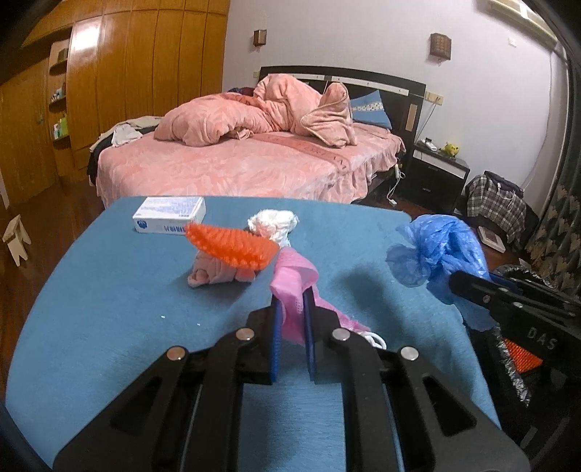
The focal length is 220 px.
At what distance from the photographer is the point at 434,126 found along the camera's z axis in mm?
1518

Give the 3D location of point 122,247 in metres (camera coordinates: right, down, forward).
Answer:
(-0.246, 0.012, 0.255)

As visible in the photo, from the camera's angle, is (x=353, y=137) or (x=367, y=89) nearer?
(x=353, y=137)

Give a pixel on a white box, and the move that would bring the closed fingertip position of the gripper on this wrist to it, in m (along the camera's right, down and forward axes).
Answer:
[169,214], offset (-0.169, -0.068, 0.143)

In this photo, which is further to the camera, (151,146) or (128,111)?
(128,111)

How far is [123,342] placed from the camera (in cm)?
15.1

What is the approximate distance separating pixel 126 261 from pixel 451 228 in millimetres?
366

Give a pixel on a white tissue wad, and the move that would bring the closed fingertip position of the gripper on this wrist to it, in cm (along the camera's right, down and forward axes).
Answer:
[274,223], offset (-2.2, -5.3, 14.2)

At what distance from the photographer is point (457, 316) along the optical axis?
216mm

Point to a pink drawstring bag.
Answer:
[292, 280]

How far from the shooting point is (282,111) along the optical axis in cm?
104.5

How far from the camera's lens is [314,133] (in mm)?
916

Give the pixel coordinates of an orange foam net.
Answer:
(232, 247)

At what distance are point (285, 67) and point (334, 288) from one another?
2748mm

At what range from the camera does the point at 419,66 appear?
1304 millimetres

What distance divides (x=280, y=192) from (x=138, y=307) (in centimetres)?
45.2

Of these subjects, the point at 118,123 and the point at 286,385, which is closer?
the point at 286,385

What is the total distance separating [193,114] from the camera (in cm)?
75.8

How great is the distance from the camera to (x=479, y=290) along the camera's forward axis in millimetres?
108

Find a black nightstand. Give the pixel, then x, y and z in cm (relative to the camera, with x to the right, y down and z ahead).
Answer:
(436, 174), at (111.0, -49.6, 141.8)

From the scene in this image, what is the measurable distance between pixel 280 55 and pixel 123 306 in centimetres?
294.5

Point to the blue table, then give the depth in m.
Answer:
(109, 309), 0.175 m

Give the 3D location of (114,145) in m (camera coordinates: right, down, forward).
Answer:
(-1.066, -0.560, 0.926)
